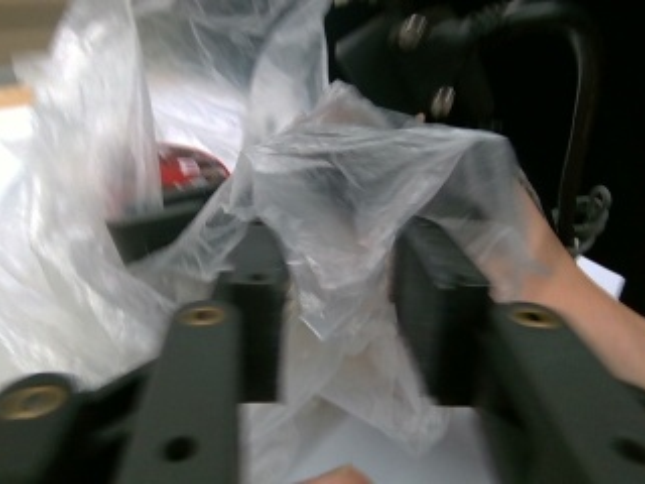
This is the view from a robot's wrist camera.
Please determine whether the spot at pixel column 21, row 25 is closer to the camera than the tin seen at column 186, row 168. no
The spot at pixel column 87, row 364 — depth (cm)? 19.3 cm
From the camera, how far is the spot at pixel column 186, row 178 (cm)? 21.8 cm
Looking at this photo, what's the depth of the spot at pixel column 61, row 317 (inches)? 8.1 in
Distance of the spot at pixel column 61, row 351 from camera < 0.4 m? yes
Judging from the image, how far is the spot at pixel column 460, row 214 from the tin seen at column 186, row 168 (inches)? 6.2 in
